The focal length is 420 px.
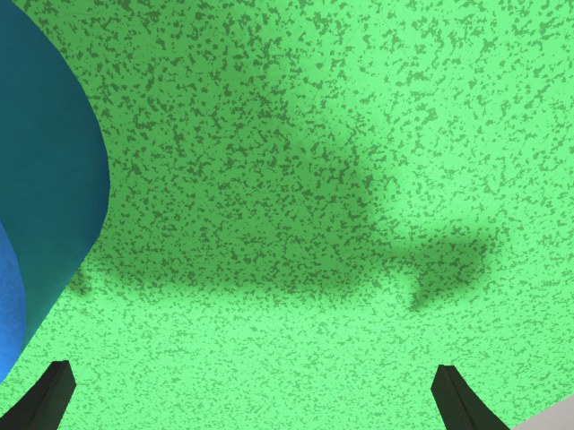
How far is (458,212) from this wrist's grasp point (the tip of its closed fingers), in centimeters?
7.8

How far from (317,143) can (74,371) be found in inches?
5.16

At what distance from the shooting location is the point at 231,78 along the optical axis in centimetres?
10.5

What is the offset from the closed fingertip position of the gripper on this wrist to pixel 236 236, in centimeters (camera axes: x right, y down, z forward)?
(-0.6, -4.1, 0.5)

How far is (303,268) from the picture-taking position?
0.448 feet

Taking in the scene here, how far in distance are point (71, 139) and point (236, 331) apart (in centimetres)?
8.8

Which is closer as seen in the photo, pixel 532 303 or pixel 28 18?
pixel 28 18

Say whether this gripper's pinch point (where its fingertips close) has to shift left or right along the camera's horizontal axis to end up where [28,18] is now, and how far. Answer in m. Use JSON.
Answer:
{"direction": "left", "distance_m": 0.052}

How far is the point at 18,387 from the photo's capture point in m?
0.165

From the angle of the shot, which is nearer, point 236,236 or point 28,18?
point 28,18

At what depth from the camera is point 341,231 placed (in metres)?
0.130

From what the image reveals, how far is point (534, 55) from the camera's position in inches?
4.13

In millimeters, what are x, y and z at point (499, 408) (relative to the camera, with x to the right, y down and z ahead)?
(86, 79, 175)

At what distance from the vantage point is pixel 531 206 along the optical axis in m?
0.127

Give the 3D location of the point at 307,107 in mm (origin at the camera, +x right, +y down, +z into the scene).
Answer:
(5, -28, 110)

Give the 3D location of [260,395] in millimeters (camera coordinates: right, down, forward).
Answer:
(-11, 73, 169)

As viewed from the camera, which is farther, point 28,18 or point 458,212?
point 458,212

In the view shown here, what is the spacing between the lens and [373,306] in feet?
0.478

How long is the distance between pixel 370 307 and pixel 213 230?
61mm

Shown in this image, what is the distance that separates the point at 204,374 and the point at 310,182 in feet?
0.302

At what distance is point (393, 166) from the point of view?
0.119m

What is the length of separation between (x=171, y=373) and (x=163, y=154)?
0.303 ft

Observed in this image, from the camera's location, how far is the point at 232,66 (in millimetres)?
104

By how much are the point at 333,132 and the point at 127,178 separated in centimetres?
6.0
